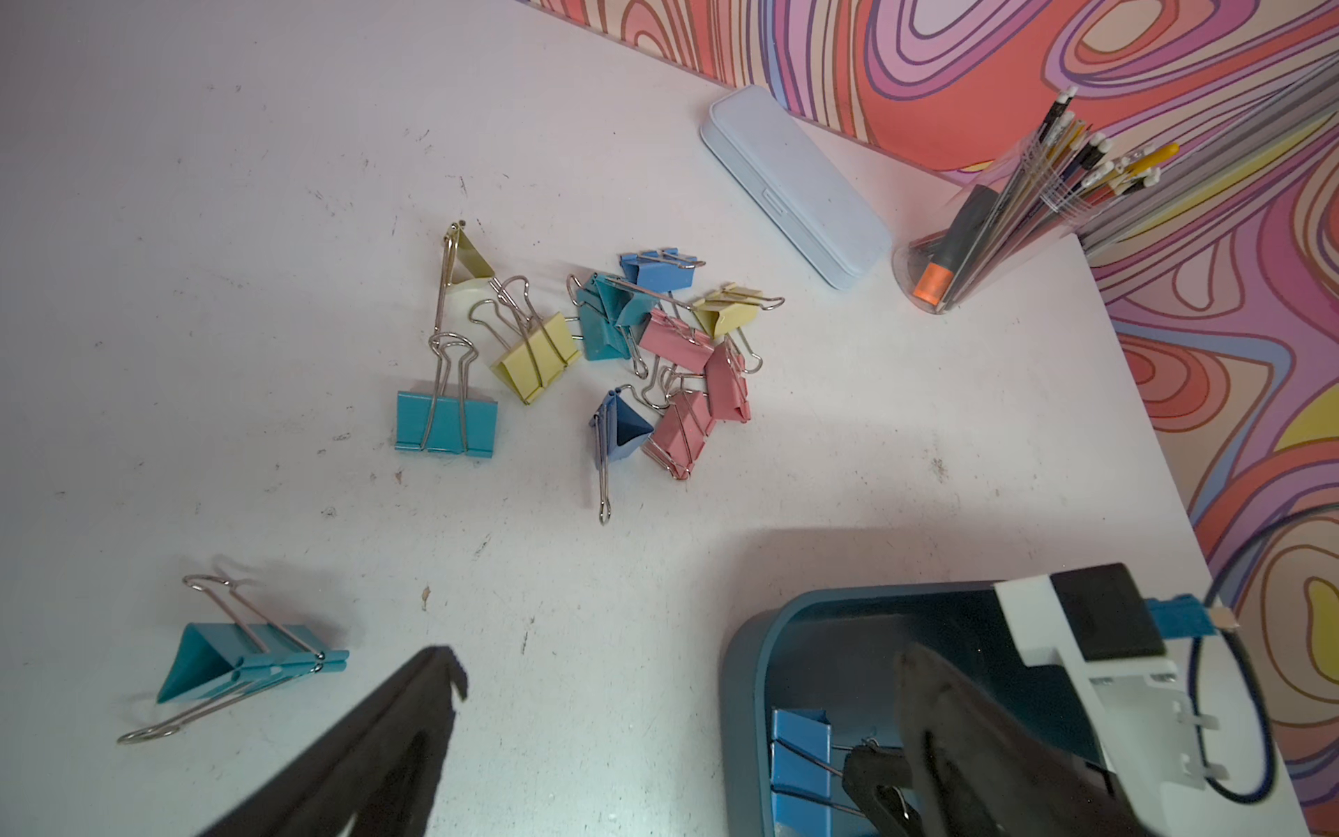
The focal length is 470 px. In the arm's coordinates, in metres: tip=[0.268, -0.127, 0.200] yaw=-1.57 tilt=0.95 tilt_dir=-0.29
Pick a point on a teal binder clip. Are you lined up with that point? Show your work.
Teal binder clip: at (443, 425)
Going straight down, the gripper lands at: (542, 652)
Gap right in the image ≈ -0.068 m
Gap up in the image ≈ 0.108 m
Image right, in the arm's axes = (cos(yaw), sin(yaw)) = (cos(-1.57), sin(-1.57)) = (0.001, -1.000)
Image up, in the arm's axes = (-sin(yaw), cos(yaw)) = (1.000, 0.001)
Move = gap right * image right + gap up * image up = -0.068 * (0.001, -1.000) + 0.108 * (1.000, 0.001) = (0.108, 0.068) m
Goal = tip + move = (0.268, -0.127) + (0.108, 0.068) = (0.376, -0.059) m
Distance to move = sqrt(0.108^2 + 0.068^2) = 0.128 m
Lined up (within 0.02 m)? 0.128 >= 0.02, so no
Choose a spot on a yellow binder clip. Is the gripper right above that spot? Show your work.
Yellow binder clip: at (532, 364)
Going straight down, the gripper lands at: (542, 652)
Gap right in the image ≈ -0.025 m
Gap up in the image ≈ 0.152 m
Image right, in the arm's axes = (cos(yaw), sin(yaw)) = (cos(-1.57), sin(-1.57)) = (0.001, -1.000)
Image up, in the arm's axes = (-sin(yaw), cos(yaw)) = (1.000, 0.001)
Move = gap right * image right + gap up * image up = -0.025 * (0.001, -1.000) + 0.152 * (1.000, 0.001) = (0.152, 0.025) m
Goal = tip + move = (0.268, -0.127) + (0.152, 0.025) = (0.420, -0.102) m
Distance to move = sqrt(0.152^2 + 0.025^2) = 0.154 m
Lined up (within 0.02 m)? 0.154 >= 0.02, so no
